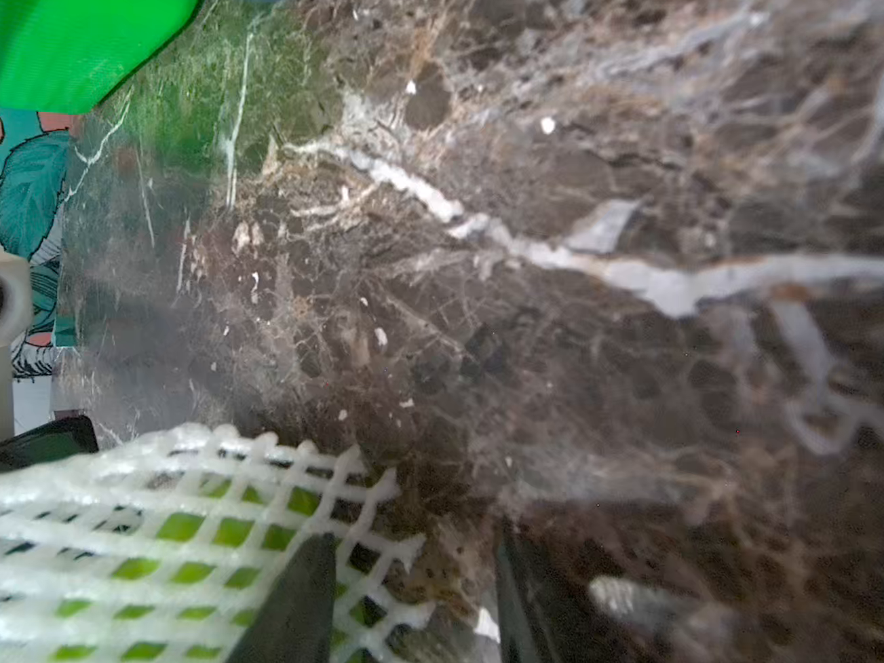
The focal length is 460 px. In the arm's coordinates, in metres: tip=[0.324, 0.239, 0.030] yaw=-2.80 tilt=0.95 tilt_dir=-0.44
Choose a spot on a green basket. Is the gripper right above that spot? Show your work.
Green basket: pixel (51, 17)
Where the gripper would land: (462, 542)
Error right in the image: about -0.195 m
Error up in the image: about 0.195 m
Image right, in the arm's axes = (cos(yaw), sin(yaw)) = (cos(-2.80), sin(-2.80)) = (-0.942, -0.335)
Image up, in the arm's axes = (-sin(yaw), cos(yaw)) = (0.335, -0.942)
Move = error right * image right + error up * image up = -0.195 * (-0.942, -0.335) + 0.195 * (0.335, -0.942) = (0.249, -0.118) m
Target = tip + move = (0.324, 0.239) + (0.249, -0.118) = (0.573, 0.121) m
Length of the move = sqrt(0.249^2 + (-0.118)^2) = 0.276 m
Lined up (within 0.02 m)? 0.276 >= 0.02, so no
